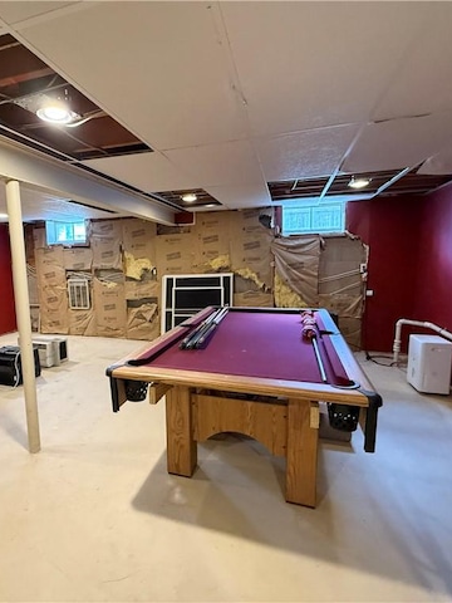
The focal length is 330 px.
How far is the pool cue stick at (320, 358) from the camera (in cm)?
201.1
